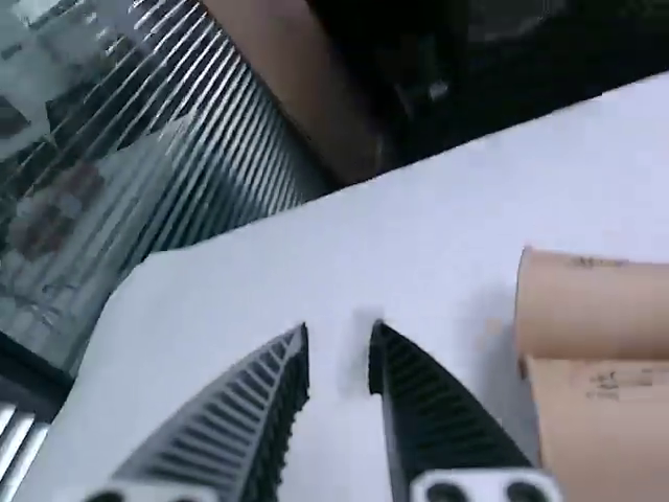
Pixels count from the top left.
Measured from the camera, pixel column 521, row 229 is 30.1 cm away.
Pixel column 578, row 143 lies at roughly 31.8 cm from the camera.
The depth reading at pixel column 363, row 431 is 26.8 cm.
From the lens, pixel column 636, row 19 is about 66.6 cm away.
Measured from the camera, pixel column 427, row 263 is 31.8 cm away.
